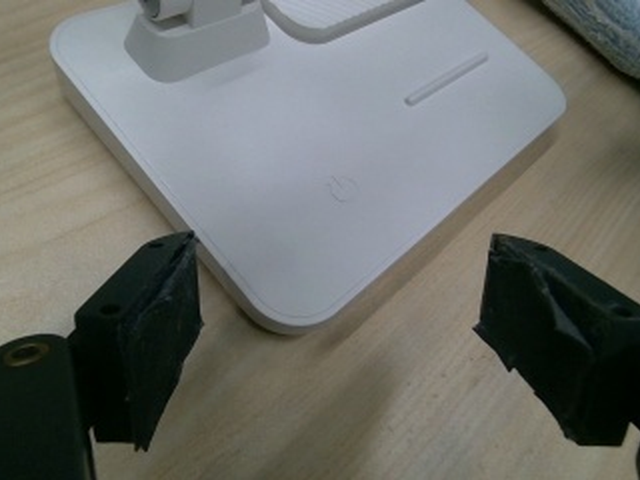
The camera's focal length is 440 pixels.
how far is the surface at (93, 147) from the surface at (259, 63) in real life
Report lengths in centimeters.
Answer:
About 6.1 cm apart.
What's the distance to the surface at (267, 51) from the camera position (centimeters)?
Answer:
Looks like 15.0 cm.
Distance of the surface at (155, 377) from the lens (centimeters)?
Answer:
Close to 7.1 cm.
